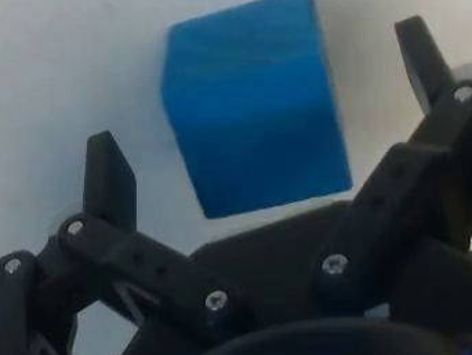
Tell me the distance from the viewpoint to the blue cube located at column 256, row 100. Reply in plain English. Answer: The estimated depth of the blue cube located at column 256, row 100 from the camera is 24.3 cm.
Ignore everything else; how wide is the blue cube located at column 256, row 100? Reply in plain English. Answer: Edge to edge, the blue cube located at column 256, row 100 spans 4.8 cm.
